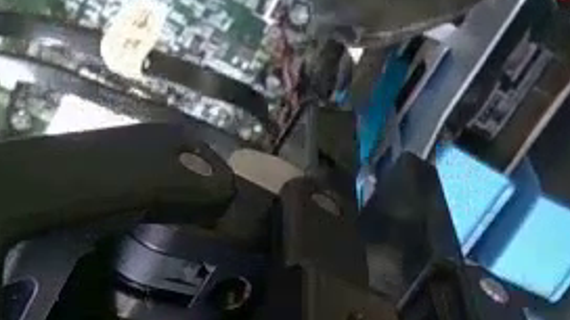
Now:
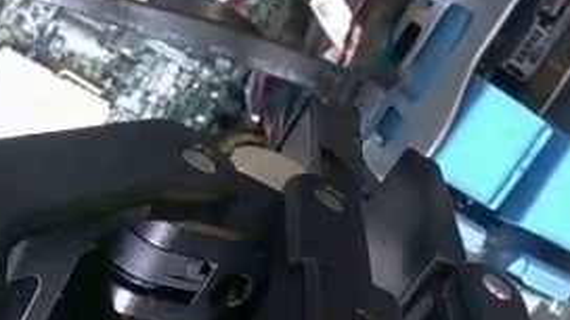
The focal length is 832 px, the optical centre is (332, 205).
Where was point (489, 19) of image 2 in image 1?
[463, 75]
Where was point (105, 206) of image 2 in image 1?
on the gripper
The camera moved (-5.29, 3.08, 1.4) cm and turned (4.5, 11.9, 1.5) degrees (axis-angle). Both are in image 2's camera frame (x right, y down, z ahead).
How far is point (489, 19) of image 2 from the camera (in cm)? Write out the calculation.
In image 1: (463, 75)
Lens distortion: small
Without the rotation = (463, 75) rotated by (-4.5, -11.9, -1.5) degrees = (286, 141)
Shift in x = 286 − 489 = -203 px
Pixels from centre = 286 − 332 = -46 px
Depth = (focal length × move right − pixels from centre × move ahead) ÷ shift = (832 × (-5.29) − (-46) × 1.4) ÷ (-203) = (-4401.28 − (-64.4)) ÷ (-203) = -4336.88 ÷ (-203) = 21.4 cm
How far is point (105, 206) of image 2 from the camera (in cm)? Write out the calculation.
In image 1: it moves with the camera, so can't triangulate
Estimated depth ≈ 9.3 cm
